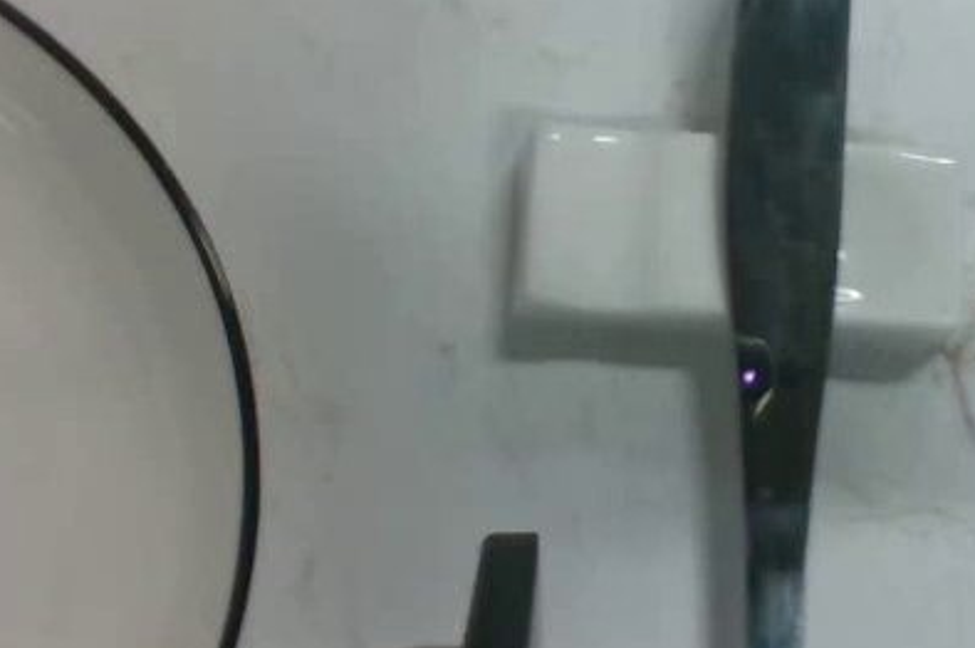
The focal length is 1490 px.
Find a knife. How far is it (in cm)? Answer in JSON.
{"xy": [790, 48], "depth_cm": 23.7}
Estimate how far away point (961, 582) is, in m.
0.245
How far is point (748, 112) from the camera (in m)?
0.237
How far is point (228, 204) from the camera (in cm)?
24.7
